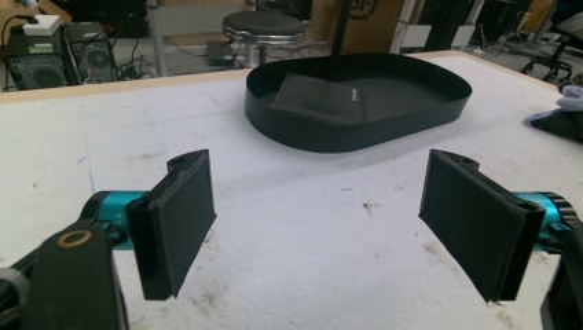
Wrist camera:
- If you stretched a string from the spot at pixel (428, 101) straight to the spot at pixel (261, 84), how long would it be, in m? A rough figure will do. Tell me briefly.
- My estimate is 0.22m.
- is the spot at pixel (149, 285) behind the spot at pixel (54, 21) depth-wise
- no
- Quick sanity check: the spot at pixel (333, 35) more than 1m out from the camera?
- yes
